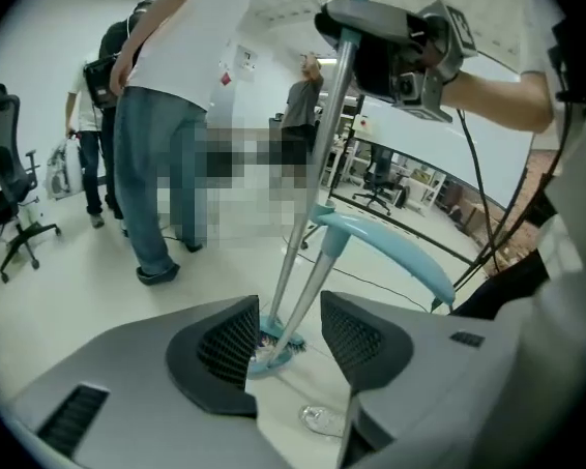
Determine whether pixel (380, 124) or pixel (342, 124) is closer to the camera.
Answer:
Pixel (380, 124) is in front.
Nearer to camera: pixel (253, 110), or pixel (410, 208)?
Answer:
That's pixel (253, 110).
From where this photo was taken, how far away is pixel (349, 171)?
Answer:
About 11.0 ft from the camera.
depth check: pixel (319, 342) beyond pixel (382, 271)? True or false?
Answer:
false
